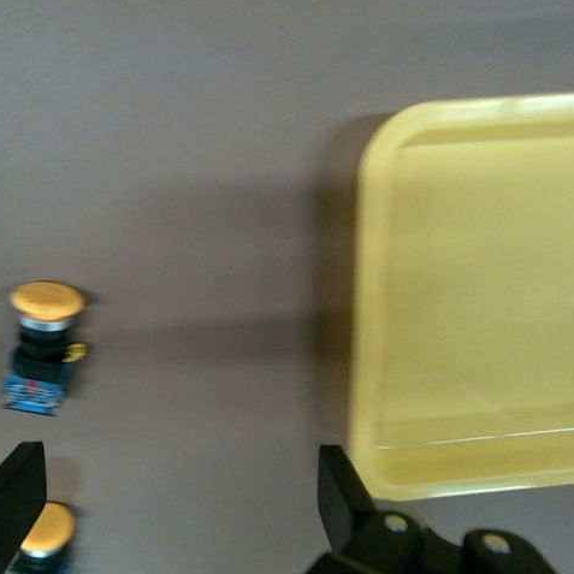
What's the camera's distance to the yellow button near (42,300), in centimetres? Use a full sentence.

The yellow button near (42,300) sits 26.7 centimetres from the camera.

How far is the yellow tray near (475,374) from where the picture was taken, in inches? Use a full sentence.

The camera sees the yellow tray near (475,374) at a depth of 13.0 inches.

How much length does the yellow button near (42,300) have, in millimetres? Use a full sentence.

The actual length of the yellow button near (42,300) is close to 41 millimetres.

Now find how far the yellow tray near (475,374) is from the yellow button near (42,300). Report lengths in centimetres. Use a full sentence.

The yellow tray near (475,374) lies at a distance from the yellow button near (42,300) of about 29.8 centimetres.

